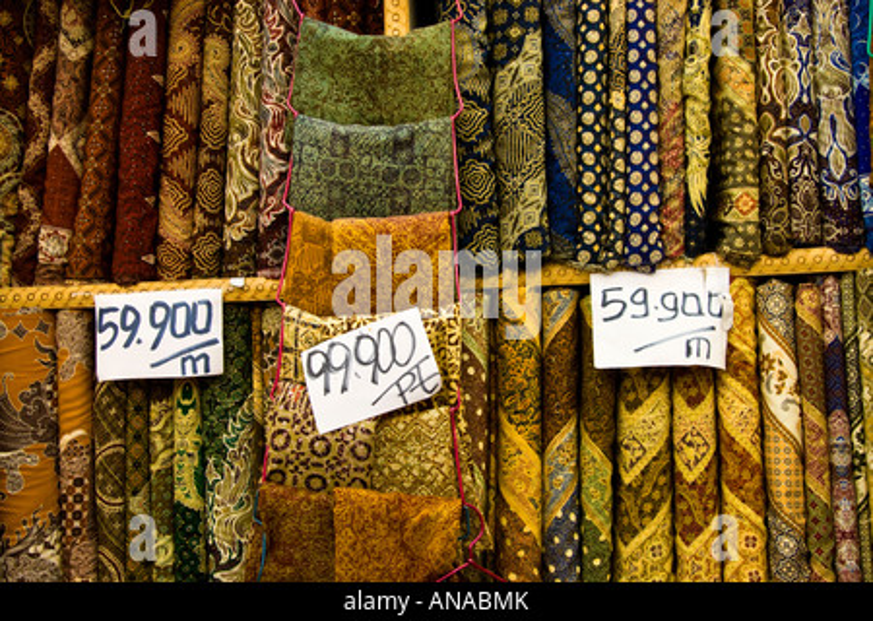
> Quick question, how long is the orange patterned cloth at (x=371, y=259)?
around 27 centimetres
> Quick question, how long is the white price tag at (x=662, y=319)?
around 23 centimetres
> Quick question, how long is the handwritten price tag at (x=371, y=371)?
around 21 centimetres
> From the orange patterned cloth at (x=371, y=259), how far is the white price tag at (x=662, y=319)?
Straight line: 50 centimetres.
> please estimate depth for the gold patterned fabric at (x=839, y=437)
Maybe 144 centimetres.
